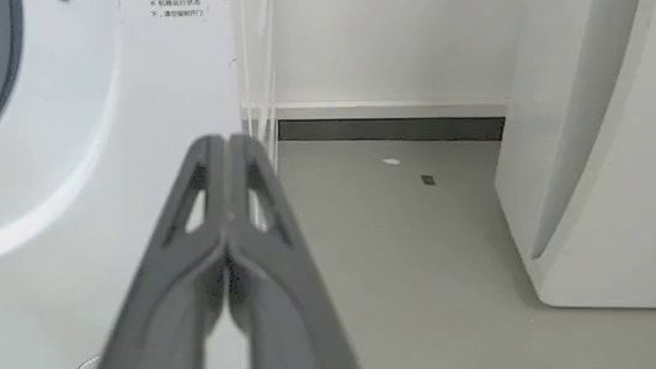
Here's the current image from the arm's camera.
Quick one: depth of the surface at (593, 257)? Tell me briefly.
Around 687 mm.
How far does the surface at (644, 210) sit from the surface at (593, 257)? Tell me briefly.
Around 74 mm, point to point.
What depth would a depth sensor at the camera report for the surface at (644, 210)? Tell me briefly.
It's about 640 mm away.
how far apart the surface at (652, 11) and the surface at (245, 37)
Tell me briefly.
It's about 325 mm.
Of the surface at (484, 121) and the surface at (652, 11), is the latter farther from the camera? Reply YES or NO.
NO
